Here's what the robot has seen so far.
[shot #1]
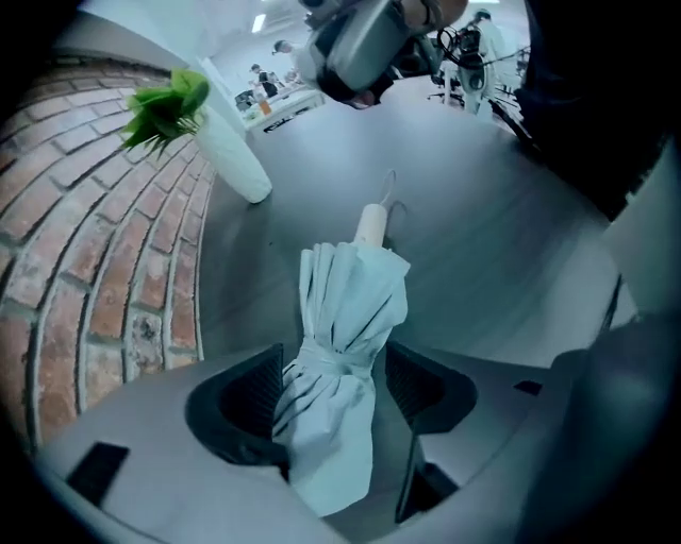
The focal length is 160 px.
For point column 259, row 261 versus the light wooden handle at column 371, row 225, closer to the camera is the light wooden handle at column 371, row 225.
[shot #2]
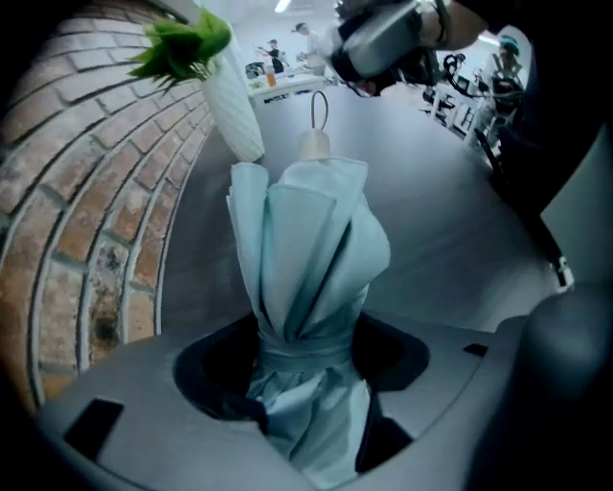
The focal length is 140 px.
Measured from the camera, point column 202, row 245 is 20 cm away.
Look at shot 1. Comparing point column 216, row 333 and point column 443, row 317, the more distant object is point column 216, row 333.
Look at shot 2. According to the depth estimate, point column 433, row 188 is 20 cm from the camera.
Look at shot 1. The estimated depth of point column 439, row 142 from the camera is 25 cm.
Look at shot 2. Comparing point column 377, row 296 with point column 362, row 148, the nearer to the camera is point column 377, row 296.
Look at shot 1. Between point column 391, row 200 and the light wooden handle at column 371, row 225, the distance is 8 cm.
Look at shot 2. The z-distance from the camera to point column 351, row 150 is 26 cm.
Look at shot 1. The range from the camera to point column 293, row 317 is 18 cm.
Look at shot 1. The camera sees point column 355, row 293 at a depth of 10 cm.
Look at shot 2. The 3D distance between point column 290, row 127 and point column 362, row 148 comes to 22 cm.
